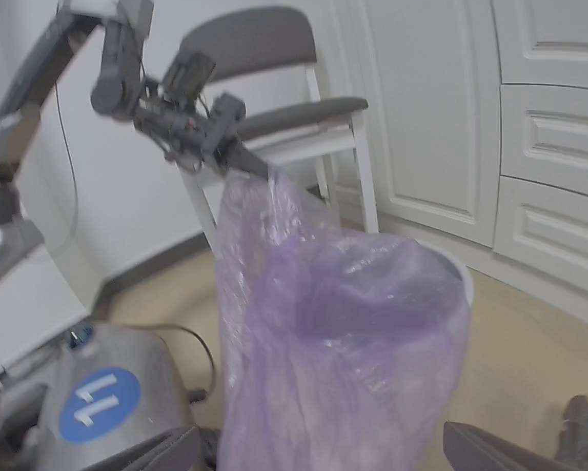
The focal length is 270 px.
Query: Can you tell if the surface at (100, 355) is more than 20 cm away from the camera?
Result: Yes
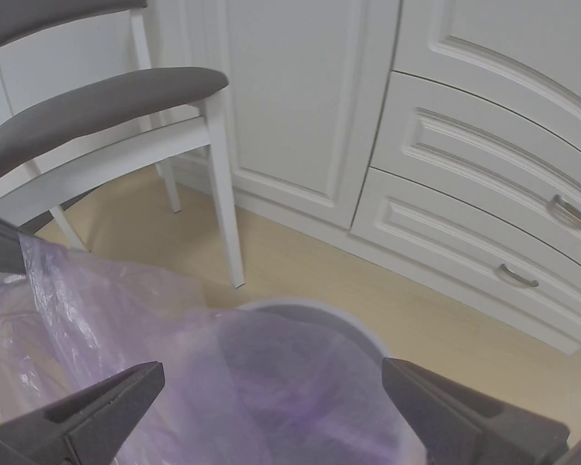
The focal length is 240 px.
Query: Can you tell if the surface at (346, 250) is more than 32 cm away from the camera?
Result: Yes
